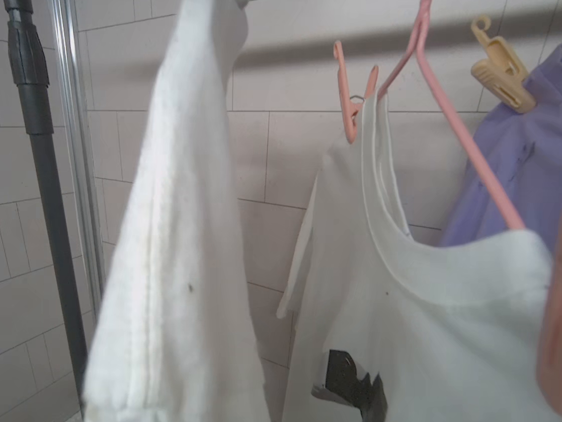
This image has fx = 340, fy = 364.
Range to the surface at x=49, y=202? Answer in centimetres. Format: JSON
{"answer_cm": 34.6}
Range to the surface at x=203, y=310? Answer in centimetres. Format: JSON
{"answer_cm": 8.5}
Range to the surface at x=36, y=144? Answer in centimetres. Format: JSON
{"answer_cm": 32.8}
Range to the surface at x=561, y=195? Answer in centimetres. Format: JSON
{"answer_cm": 27.0}
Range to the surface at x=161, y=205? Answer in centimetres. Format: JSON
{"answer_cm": 7.9}
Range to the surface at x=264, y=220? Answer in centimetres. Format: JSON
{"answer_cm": 53.3}
